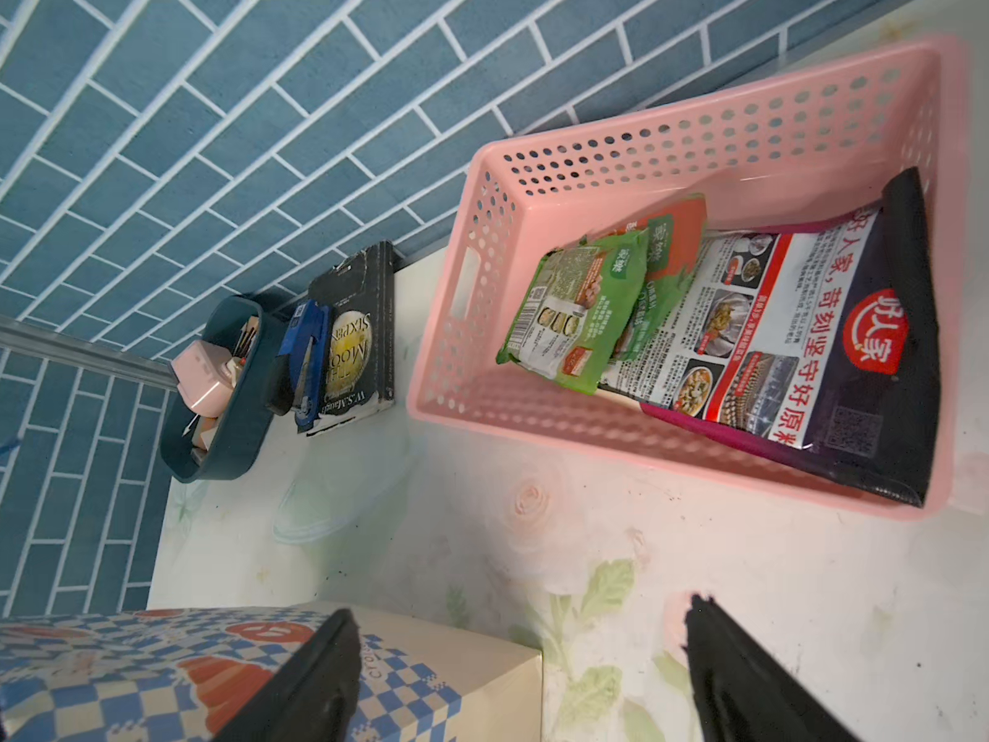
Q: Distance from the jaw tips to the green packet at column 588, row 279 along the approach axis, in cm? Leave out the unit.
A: 29.1
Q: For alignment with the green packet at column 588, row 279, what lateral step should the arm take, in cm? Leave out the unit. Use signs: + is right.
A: 6.1
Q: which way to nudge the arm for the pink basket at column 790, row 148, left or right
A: right
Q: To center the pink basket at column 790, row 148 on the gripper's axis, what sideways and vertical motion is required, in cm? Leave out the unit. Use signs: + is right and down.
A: [20.4, -9.6]
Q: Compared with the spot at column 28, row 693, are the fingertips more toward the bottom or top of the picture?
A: top
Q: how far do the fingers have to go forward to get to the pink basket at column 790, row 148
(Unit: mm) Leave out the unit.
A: 291
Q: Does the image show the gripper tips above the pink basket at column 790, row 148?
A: no
